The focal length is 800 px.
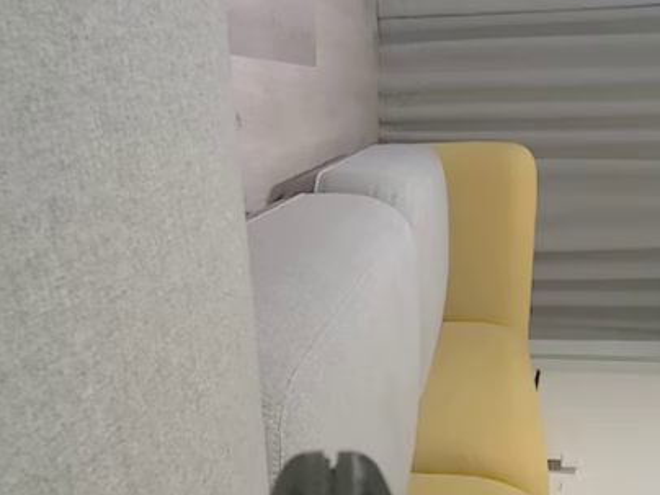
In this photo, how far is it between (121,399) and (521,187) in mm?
2739

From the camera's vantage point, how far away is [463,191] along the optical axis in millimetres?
2874

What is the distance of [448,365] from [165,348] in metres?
2.198

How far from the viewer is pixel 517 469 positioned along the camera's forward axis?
176.7 cm

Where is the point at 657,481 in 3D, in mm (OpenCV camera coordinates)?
(981, 690, 2300)

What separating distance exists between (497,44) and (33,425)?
3608 mm

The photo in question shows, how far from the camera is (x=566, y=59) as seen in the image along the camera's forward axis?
3.567 metres

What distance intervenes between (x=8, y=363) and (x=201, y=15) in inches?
7.86

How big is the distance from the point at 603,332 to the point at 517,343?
1.220 metres

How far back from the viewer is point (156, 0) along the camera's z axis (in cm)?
28.5

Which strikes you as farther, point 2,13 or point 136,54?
point 136,54

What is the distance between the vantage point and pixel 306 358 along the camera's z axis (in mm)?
697

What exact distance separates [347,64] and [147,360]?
2.718 metres

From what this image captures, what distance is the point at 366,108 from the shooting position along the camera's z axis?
3.268 meters

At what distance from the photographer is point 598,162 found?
360.5 centimetres

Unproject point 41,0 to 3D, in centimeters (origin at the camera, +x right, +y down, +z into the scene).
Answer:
(-6.9, -5.8, 20.5)

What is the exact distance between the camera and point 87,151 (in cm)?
22.1

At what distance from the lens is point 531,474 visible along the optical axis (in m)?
1.785

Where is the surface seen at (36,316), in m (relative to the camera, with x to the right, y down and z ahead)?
(-0.069, 0.016, 0.188)
